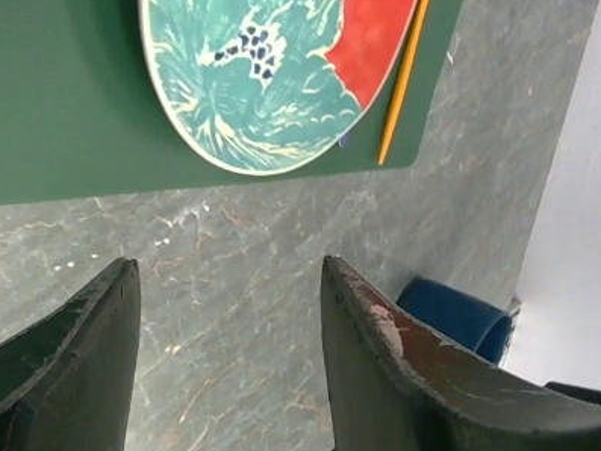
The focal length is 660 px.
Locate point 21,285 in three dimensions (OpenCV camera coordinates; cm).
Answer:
(-12.8, 2.8, 29.2)

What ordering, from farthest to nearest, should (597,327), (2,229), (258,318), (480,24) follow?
(597,327), (480,24), (258,318), (2,229)

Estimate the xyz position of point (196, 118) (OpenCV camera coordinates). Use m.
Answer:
(-0.050, -0.051, 0.305)

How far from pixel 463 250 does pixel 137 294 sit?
623mm

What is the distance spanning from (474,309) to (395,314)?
54.3cm

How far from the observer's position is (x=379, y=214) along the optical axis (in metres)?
0.541

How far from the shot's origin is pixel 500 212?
2.535 feet

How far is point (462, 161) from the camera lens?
635 millimetres

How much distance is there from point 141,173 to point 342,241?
0.223 metres

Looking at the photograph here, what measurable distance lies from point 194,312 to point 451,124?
12.16 inches

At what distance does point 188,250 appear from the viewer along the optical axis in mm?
374

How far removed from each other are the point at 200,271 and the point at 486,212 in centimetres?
43.6

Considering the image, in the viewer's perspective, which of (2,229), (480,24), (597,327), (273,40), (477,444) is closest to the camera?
(477,444)

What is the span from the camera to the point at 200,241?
0.379 metres

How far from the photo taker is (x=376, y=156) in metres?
0.498

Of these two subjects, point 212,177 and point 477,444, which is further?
point 212,177

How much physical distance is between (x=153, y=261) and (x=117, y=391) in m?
0.242

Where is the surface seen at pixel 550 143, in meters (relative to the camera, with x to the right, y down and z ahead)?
(0.303, -0.102, 0.828)

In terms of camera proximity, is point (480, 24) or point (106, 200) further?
point (480, 24)

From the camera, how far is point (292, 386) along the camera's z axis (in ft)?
1.757

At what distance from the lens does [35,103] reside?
26.1 centimetres

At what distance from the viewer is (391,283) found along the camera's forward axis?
0.611m

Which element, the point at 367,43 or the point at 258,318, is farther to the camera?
the point at 258,318
